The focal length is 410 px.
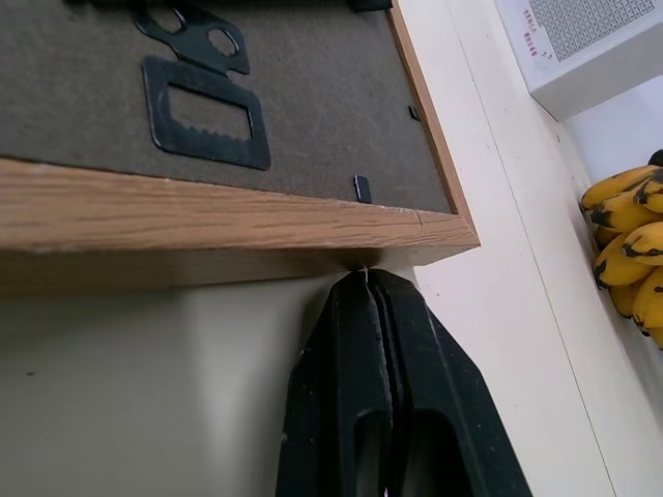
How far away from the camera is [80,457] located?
2.43 inches

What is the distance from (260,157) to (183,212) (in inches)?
0.92

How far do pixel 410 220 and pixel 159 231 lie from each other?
0.061m

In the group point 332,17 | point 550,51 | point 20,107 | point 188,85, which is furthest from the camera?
point 550,51

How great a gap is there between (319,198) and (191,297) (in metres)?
0.031

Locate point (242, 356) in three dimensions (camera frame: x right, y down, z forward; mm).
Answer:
(-17, 22, 83)

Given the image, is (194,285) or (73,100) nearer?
(73,100)

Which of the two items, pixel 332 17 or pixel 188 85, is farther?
pixel 332 17

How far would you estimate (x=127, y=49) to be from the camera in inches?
2.54

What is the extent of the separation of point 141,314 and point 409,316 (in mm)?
47

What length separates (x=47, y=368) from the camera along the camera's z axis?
6.2cm

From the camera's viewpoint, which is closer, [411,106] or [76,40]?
[76,40]

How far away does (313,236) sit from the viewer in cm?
6.9

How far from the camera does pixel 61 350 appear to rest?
6.3cm

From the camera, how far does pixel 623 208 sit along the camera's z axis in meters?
0.319

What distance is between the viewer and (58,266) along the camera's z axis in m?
0.050

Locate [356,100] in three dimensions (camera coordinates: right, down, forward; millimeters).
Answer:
(8, -40, 112)

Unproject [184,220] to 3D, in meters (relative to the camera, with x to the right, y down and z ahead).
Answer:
(-0.020, -0.004, 0.056)

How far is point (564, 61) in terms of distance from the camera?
0.389m

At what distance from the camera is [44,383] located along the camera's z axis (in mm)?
61

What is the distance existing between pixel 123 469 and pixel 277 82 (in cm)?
7.8

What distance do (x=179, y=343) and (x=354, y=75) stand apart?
8.6 cm

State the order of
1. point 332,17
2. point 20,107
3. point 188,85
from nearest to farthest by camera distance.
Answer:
point 20,107, point 188,85, point 332,17
